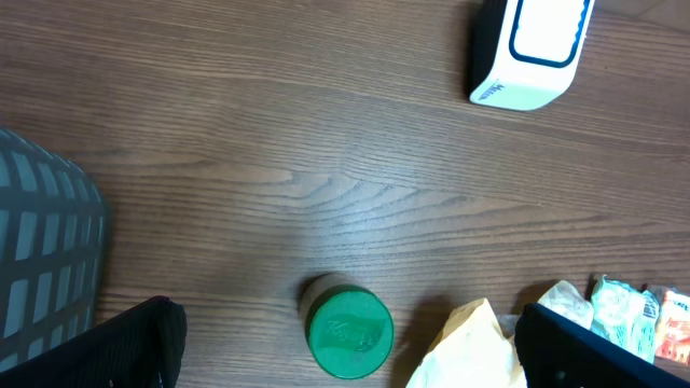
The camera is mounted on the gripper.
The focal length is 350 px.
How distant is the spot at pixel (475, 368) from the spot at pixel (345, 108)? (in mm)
275 mm
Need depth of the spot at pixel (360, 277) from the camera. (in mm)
349 mm
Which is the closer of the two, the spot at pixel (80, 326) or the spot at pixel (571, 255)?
the spot at pixel (80, 326)
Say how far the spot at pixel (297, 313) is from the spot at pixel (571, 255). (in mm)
316 mm
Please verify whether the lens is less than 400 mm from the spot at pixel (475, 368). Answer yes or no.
yes
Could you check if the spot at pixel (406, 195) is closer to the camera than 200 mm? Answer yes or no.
no
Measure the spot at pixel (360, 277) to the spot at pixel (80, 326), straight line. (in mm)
228 mm
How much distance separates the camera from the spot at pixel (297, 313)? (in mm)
334 mm
